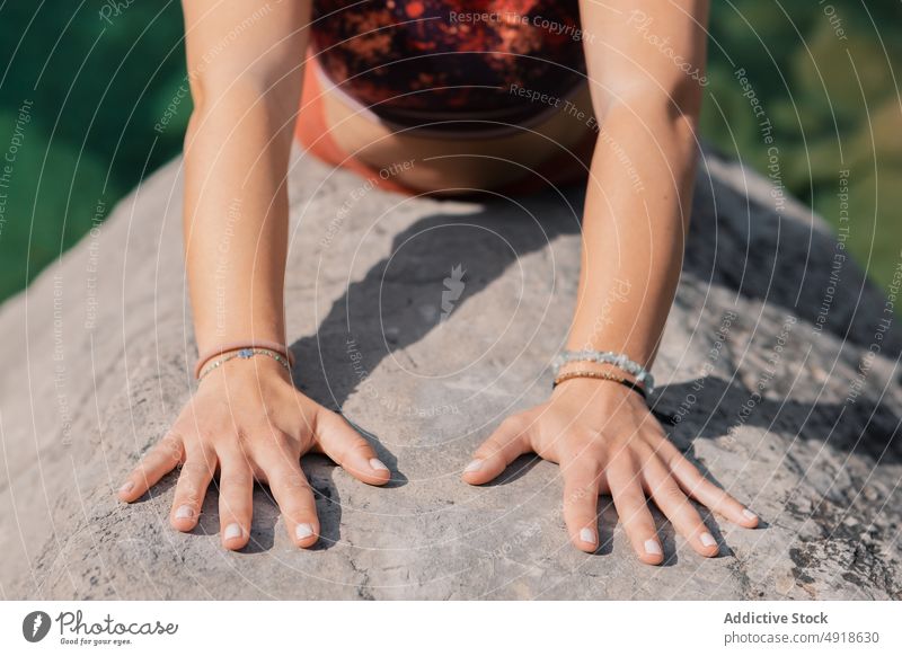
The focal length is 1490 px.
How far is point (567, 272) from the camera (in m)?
1.251
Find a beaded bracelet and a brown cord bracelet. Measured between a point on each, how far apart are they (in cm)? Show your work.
Beaded bracelet: pixel (608, 360), depth ≈ 103.6 cm
Brown cord bracelet: pixel (601, 377), depth ≈ 103.0 cm
Offset across the image ≈ 1.3 cm
Depth offset = 103.6 − 103.0 = 0.6 cm
Distance = √(offset across the image² + depth offset²) = √(1.3² + 0.6²) = 1.4 cm
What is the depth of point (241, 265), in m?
1.047
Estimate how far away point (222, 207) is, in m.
1.051
